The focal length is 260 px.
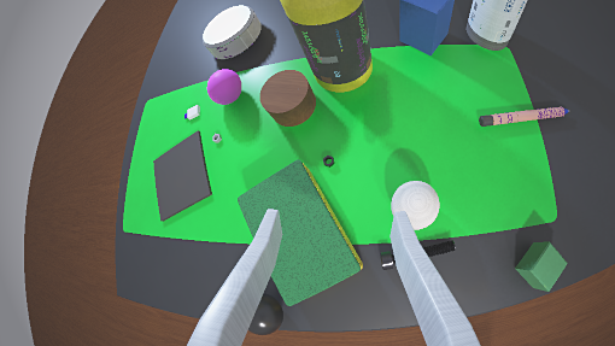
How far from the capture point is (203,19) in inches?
15.50

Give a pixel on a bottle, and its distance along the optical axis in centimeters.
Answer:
[328, 18], 16.7 centimeters

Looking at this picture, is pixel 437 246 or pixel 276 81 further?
pixel 276 81

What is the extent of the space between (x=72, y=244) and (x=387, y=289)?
2.33m

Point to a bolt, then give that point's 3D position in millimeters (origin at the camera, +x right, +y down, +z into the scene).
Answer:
[431,251], at (100, 65, 188)

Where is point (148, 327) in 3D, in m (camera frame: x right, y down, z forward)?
(-0.852, 0.794, 1.009)

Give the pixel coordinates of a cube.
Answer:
[542, 265]

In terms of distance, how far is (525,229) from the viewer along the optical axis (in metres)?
0.17

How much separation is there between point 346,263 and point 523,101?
249 millimetres

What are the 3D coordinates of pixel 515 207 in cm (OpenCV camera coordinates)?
(18.9, 3.4, 18.0)

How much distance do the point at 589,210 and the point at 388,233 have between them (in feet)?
0.75

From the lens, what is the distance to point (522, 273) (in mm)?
156

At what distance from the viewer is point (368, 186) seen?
0.750ft

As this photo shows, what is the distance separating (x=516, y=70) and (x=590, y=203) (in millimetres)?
174

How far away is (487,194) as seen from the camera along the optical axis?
0.19m

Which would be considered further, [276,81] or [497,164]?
[276,81]

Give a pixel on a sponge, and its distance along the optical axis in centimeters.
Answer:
(304, 233), 20.5 centimeters

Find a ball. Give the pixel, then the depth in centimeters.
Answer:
[416, 203], 17.5 centimeters

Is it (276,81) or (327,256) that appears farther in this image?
(276,81)

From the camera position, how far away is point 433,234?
0.656ft

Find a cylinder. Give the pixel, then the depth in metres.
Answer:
[288,98], 0.242 metres

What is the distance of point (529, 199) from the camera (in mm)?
177

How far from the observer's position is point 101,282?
1192mm
